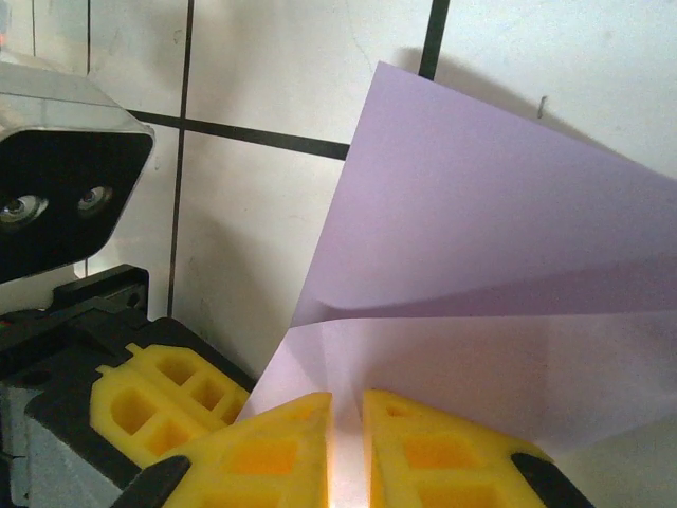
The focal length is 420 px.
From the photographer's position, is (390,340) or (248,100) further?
(248,100)

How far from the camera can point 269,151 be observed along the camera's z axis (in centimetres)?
12.1

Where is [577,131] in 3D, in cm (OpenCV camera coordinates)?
(4.0, -2.1, 6.9)

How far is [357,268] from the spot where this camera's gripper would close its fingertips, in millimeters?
32

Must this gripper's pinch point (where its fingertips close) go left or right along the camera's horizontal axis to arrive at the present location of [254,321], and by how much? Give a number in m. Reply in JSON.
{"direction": "left", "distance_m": 0.029}

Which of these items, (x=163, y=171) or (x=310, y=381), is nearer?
(x=310, y=381)

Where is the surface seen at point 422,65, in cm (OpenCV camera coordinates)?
(1.8, -4.0, 8.6)

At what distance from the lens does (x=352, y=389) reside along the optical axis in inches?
3.82

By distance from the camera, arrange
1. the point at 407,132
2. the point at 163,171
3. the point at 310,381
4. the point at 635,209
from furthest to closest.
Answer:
the point at 163,171 > the point at 310,381 > the point at 407,132 > the point at 635,209

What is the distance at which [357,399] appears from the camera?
0.10 meters

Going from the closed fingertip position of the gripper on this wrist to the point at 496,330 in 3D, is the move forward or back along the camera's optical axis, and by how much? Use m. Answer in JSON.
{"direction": "back", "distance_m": 0.017}

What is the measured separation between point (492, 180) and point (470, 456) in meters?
0.05

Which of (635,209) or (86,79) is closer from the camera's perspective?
(635,209)

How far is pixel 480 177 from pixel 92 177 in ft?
0.28

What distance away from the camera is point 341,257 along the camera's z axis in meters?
0.10

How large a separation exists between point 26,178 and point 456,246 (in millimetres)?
85

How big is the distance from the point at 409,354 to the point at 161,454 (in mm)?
64

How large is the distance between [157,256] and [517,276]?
14.8 cm

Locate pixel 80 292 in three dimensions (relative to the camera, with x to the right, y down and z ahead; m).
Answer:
(-0.087, 0.011, 0.140)

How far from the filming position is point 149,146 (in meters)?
0.11

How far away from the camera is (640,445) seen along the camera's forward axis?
66 mm

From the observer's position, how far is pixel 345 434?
9.9 centimetres

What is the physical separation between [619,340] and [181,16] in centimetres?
16.3

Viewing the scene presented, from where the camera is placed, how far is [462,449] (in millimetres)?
69

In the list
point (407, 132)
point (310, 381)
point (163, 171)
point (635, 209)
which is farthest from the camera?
point (163, 171)

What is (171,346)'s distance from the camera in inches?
4.99

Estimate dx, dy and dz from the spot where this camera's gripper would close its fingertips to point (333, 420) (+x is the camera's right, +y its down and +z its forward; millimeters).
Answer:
(-3, 5, 7)
